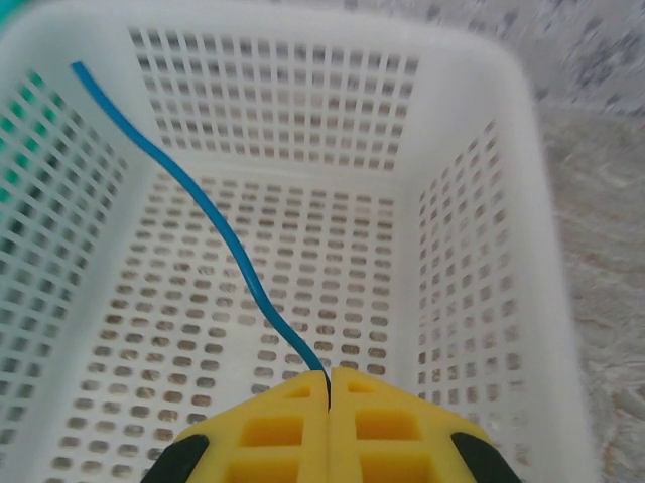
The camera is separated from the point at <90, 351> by 22 cm.
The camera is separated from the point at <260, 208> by 27 cm.
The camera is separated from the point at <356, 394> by 8 cm.
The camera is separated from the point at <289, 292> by 24 cm.
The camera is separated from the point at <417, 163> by 26 cm.
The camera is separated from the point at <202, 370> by 22 cm.
